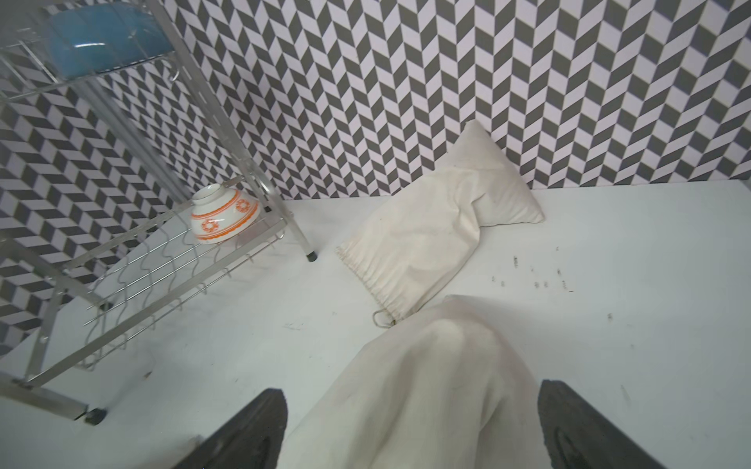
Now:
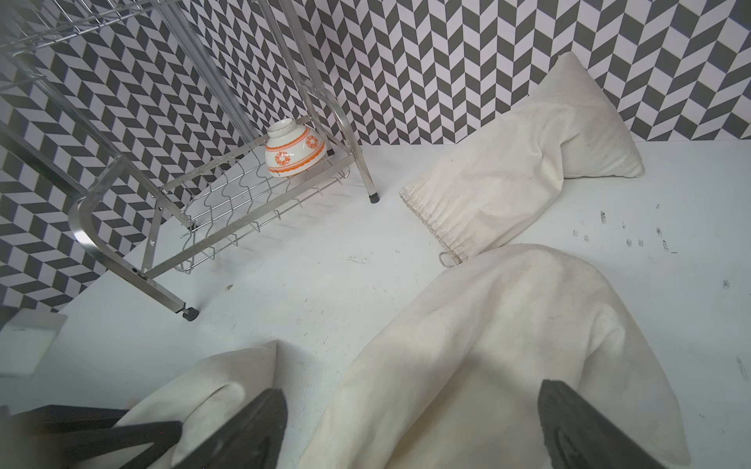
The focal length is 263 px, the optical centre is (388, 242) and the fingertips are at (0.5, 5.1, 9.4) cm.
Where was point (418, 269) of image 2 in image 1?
[354, 331]
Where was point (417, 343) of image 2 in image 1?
[330, 436]
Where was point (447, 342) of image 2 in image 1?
[359, 430]
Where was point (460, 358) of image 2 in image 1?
[378, 440]
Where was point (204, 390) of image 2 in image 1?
out of view
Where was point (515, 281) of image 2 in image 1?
[426, 353]
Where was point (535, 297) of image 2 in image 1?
[441, 369]
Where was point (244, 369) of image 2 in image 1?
out of view
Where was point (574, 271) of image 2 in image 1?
[473, 338]
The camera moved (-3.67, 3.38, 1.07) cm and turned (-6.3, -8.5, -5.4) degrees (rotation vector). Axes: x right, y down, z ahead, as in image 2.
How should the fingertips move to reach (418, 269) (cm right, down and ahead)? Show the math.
Match in image 1: (354, 331)
Lens distortion: small
With the camera's turn undone = (354, 331) rotated by (6.3, 8.5, 5.4) degrees = (387, 297)
Shift in x = 387 − 418 = -31 px
Pixels from centre = 387 − 388 = -1 px
Depth = (focal length × move right − pixels from centre × move ahead) ÷ shift = (263 × (-3.67) − (-1) × 1.07) ÷ (-31) = (-965.21 − (-1.07)) ÷ (-31) = -964.14 ÷ (-31) = 31.1 cm
Right of the camera ≈ 3.6 cm
Down from the camera ≈ 3.0 cm
Offset = (right, down, depth) − fingertips = (3.6, 3.0, 31.1) − (0.5, 5.1, 9.4) = (3.1, -2.1, 21.7) cm
Between the fingers? no
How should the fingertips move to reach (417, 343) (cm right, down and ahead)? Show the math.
Match in image 1: (330, 436)
Lens distortion: small
With the camera's turn undone = (330, 436) rotated by (6.3, 8.5, 5.4) degrees = (357, 387)
Shift in x = 357 − 417 = -60 px
Pixels from centre = 357 − 388 = -31 px
Depth = (focal length × move right − pixels from centre × move ahead) ÷ shift = (263 × (-3.67) − (-31) × 1.07) ÷ (-60) = (-965.21 − (-33.17)) ÷ (-60) = -932.04 ÷ (-60) = 15.5 cm
Right of the camera ≈ 1.7 cm
Down from the camera ≈ 5.6 cm
Offset = (right, down, depth) − fingertips = (1.7, 5.6, 15.5) − (0.5, 5.1, 9.4) = (1.2, 0.5, 6.1) cm
Between the fingers? no
